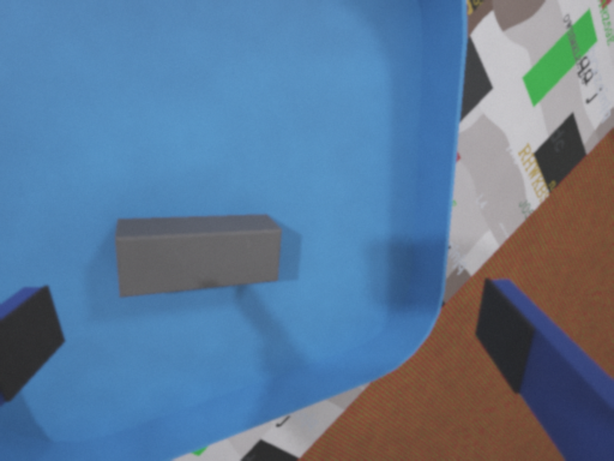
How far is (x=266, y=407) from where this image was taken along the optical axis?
22.3 centimetres

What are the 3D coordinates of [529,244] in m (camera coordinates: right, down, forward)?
(0.977, 0.061, 1.658)

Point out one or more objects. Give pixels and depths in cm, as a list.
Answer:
- block (196, 252): 16.8 cm
- tray (216, 142): 18.1 cm

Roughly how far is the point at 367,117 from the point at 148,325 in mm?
163

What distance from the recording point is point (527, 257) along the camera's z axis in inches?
66.29

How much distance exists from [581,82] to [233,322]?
288 mm

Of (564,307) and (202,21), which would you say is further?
(564,307)

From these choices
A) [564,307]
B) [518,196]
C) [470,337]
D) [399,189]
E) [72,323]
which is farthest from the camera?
[564,307]

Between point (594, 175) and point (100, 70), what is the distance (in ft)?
6.70

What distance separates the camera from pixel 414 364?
1.63 m

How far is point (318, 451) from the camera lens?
5.190 feet

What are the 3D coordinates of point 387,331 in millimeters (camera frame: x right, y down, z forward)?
(57, 71, 265)

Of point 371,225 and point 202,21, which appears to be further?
point 371,225

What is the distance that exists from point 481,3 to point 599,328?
8.549 feet

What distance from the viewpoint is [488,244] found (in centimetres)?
28.7

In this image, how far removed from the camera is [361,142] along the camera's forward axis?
0.21 metres

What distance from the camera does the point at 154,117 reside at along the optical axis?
0.548ft

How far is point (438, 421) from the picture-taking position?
1855 millimetres
